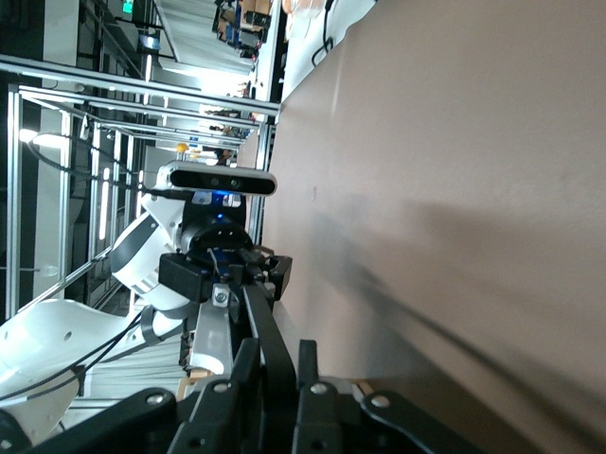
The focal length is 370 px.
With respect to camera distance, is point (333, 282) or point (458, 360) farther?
point (333, 282)

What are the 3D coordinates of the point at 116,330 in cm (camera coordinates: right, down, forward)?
(-28.5, 15.5, 55.1)

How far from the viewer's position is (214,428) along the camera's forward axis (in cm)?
9.3

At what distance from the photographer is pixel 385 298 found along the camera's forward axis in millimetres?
369

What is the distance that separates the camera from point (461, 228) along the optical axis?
0.265 m

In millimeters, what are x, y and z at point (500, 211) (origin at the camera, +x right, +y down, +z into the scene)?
(122, -11, 228)

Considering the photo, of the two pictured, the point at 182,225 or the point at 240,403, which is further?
the point at 182,225

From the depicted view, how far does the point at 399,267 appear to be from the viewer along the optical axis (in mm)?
350

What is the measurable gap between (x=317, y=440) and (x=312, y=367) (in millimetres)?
47

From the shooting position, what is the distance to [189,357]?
0.692 feet

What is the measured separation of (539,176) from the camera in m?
0.199

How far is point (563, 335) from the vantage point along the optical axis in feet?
0.573

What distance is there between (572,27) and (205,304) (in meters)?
0.269

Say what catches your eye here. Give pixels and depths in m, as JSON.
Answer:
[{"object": "handle", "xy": [261, 316], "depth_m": 0.182}]

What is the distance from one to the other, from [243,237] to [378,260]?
162 mm

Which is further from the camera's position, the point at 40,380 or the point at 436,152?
the point at 40,380

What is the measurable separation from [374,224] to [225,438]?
347 mm

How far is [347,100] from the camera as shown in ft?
1.848
